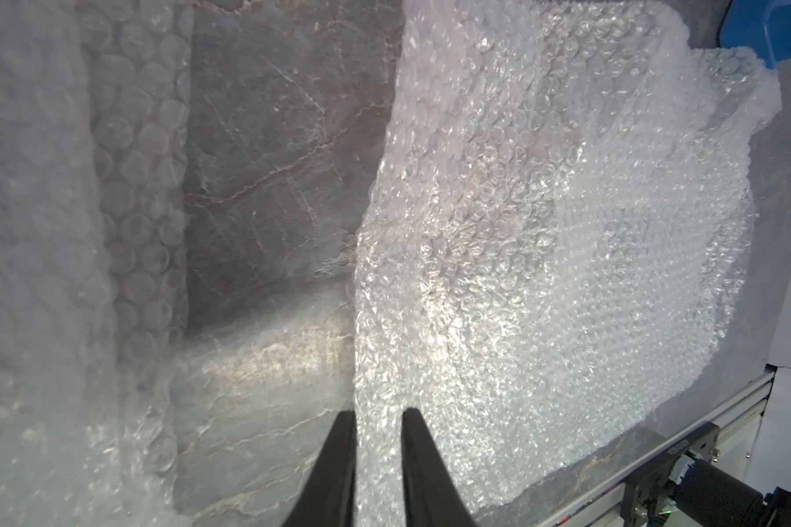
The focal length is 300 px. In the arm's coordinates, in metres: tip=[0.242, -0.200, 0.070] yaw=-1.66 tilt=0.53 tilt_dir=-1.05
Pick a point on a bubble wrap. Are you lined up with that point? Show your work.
Bubble wrap: pixel (555, 235)
Going straight down, the gripper lands at: (323, 351)
Gap right in the image ≈ 0.154 m
Gap up in the image ≈ 0.047 m
Image right, in the arm's axes = (cos(yaw), sin(yaw)) = (cos(-1.66), sin(-1.66)) = (-0.089, -0.996)
Image up, in the arm's axes = (-sin(yaw), cos(yaw)) = (0.996, -0.089)
Move = gap right × image right + gap up × image up = 0.154 × (-0.089, -0.996) + 0.047 × (0.996, -0.089) = (0.033, -0.158) m
Target = tip + move = (0.242, -0.200) + (0.033, -0.158) = (0.275, -0.358) m
Distance to move = √(0.033² + (-0.158)²) = 0.161 m
Lined up (within 0.02 m)? 0.161 ≥ 0.02, so no
